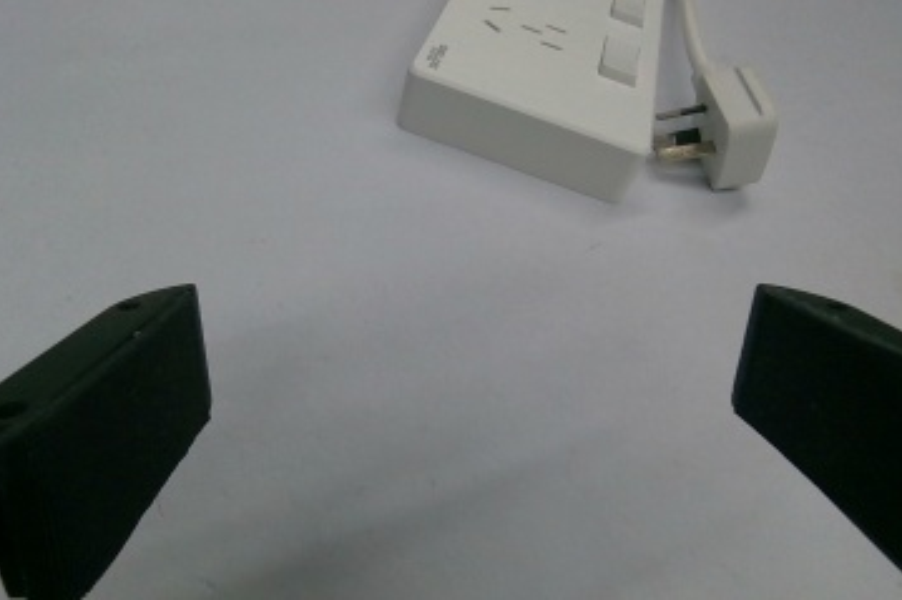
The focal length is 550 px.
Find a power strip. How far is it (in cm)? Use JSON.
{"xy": [533, 71], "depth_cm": 19.3}
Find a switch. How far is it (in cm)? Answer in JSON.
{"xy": [616, 66], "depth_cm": 20.1}
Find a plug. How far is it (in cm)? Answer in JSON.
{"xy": [729, 141], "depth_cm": 19.0}
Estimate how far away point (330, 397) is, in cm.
13.9
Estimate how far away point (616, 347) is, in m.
0.164
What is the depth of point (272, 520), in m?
0.121
